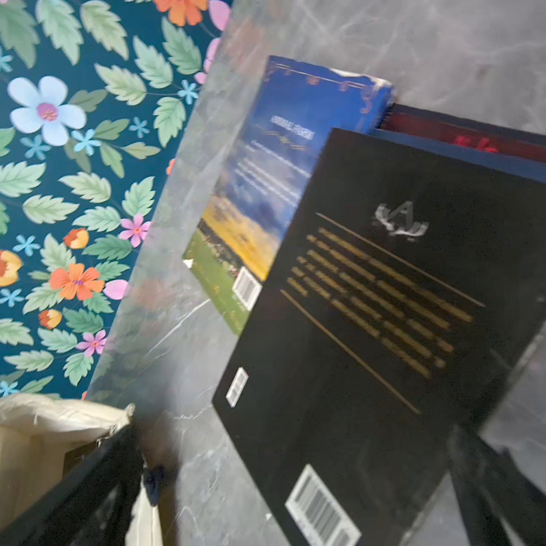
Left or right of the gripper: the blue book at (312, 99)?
Right.
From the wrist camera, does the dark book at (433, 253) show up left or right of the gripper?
Right.
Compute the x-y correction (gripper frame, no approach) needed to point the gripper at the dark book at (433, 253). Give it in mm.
Right: 70 millimeters; up: 27 millimeters.
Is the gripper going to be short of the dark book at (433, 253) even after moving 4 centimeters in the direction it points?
Yep.
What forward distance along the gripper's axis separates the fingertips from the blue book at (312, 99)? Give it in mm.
210 millimeters.
